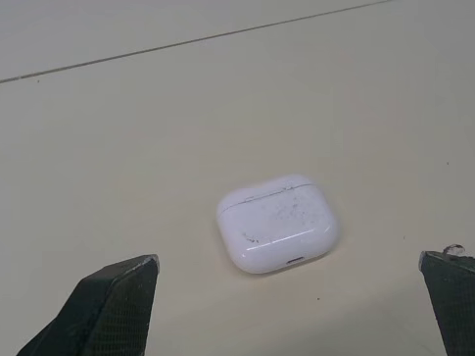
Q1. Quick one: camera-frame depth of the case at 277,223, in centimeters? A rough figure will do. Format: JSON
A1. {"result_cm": 18}

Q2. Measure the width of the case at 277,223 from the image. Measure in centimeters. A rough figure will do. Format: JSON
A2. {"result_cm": 5}

